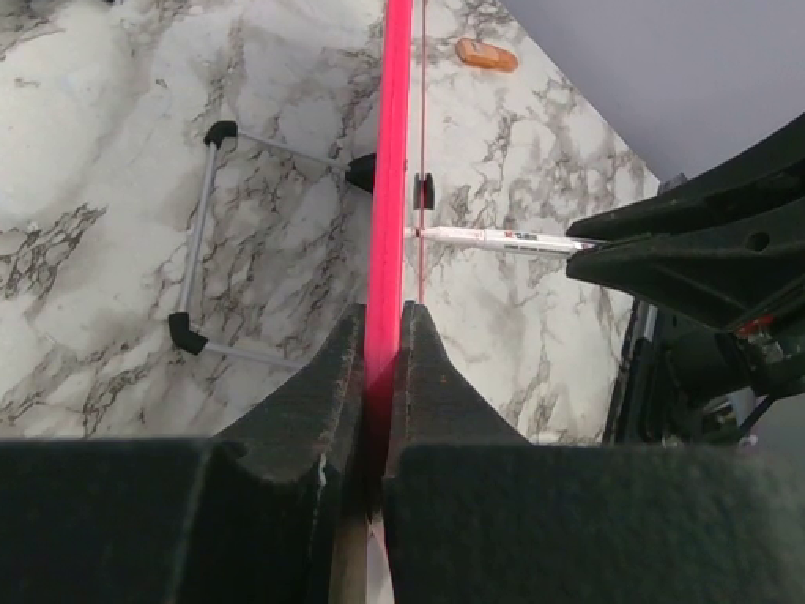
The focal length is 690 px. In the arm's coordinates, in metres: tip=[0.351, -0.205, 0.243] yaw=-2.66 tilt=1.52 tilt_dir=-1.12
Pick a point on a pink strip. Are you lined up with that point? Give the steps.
Pink strip: pixel (383, 256)
Where the gripper would land, going straight down: (97, 528)
Gap right in the picture: about -0.018 m, after correcting for the viewing angle (in raw pixels, the point is right of the landing spot)
Gap up in the picture: about -0.005 m, after correcting for the viewing angle (in raw pixels, the point is above the landing spot)
Picture right, in the arm's axes = (cos(yaw), sin(yaw)) = (cos(-2.66), sin(-2.66)) = (-0.886, -0.463)
Picture up, in the arm's axes = (-sin(yaw), cos(yaw)) = (0.463, -0.886)
Move = gap right * picture right + gap up * picture up = -0.018 * (-0.886, -0.463) + (-0.005) * (0.463, -0.886) = (0.014, 0.013) m
New position = tip + move = (0.351, -0.205) + (0.014, 0.013) = (0.365, -0.192) m
Distance to move = sqrt(0.014^2 + 0.013^2) = 0.019 m
Lined up (within 0.02 m)? 0.019 < 0.02, so yes
